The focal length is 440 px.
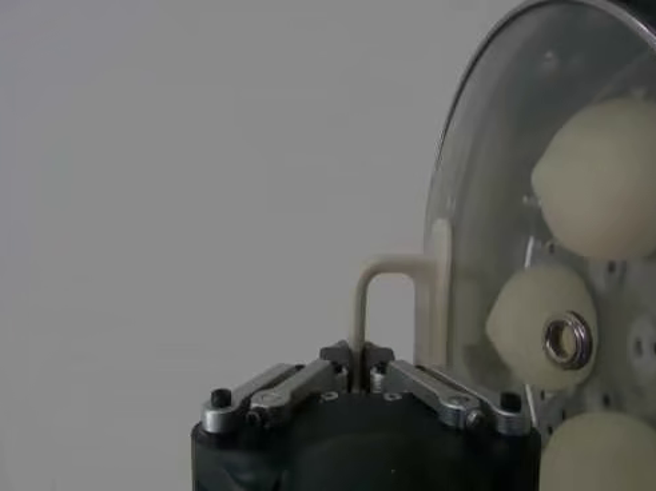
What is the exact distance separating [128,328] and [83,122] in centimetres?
25.9

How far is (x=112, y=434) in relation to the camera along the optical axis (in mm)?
521

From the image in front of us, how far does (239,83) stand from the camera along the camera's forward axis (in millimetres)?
530

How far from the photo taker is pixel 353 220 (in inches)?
20.97

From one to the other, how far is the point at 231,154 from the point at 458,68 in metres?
0.303

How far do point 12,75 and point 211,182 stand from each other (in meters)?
0.276

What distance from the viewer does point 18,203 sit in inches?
21.22

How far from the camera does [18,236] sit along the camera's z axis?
21.19 inches

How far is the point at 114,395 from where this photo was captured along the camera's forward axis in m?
0.524

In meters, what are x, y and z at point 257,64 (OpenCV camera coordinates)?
(-0.085, -0.219, 0.531)

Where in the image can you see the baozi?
(608, 174)

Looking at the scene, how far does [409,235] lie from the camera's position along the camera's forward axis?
53.9cm

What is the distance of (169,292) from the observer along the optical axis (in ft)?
1.731

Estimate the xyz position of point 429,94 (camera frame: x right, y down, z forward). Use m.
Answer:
(0.127, -0.189, 0.547)

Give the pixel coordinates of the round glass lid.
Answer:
[474,202]

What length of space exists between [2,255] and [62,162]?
0.451 ft
